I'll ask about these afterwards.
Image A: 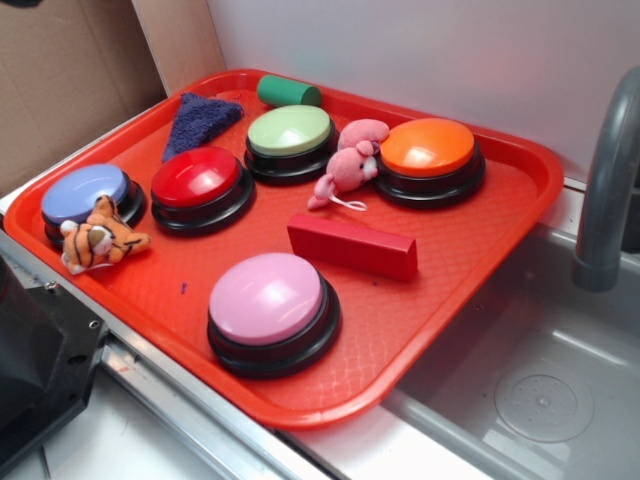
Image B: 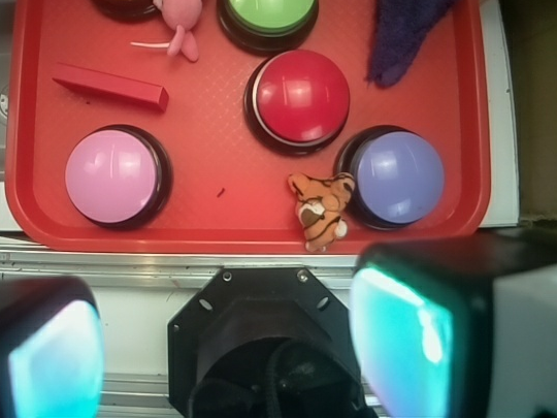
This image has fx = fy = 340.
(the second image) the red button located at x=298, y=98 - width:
7.9 cm
